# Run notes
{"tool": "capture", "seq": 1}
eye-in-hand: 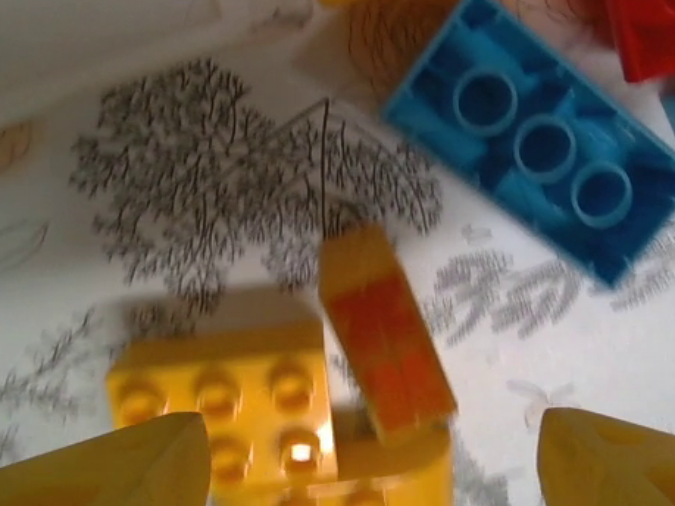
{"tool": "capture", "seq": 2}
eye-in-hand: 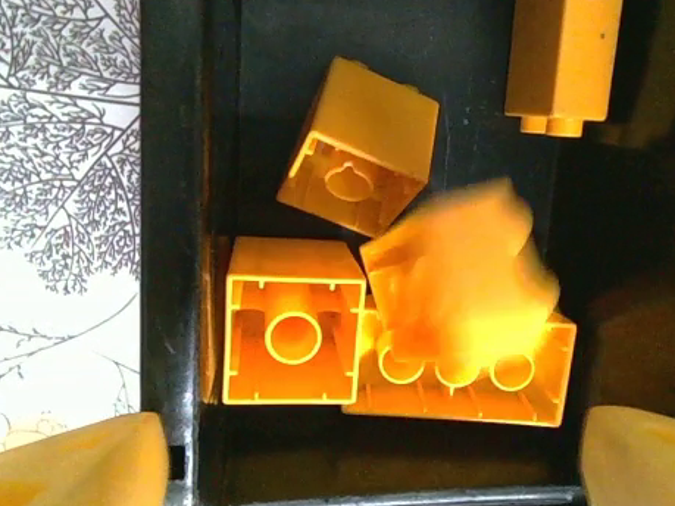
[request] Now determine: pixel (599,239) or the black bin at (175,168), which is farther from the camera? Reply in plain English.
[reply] Of pixel (599,239) and the black bin at (175,168), the one with the larger depth is pixel (599,239).
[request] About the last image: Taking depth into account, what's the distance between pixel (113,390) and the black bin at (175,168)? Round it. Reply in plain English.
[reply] The segment joining pixel (113,390) and the black bin at (175,168) has a length of 11 centimeters.
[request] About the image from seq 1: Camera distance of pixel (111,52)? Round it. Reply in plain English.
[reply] The camera sees pixel (111,52) at a depth of 10 centimeters.
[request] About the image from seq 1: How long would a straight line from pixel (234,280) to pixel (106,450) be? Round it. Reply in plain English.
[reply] The vector from pixel (234,280) to pixel (106,450) has a length of 7 centimeters.
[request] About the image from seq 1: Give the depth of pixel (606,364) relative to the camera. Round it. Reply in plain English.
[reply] The photo places pixel (606,364) at a depth of 15 centimeters.
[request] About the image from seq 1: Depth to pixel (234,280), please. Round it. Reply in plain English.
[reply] From where the picture was taken, pixel (234,280) is about 14 centimeters away.
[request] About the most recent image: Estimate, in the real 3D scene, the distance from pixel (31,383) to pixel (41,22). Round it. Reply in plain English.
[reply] distance from pixel (31,383) to pixel (41,22) is roughly 10 centimeters
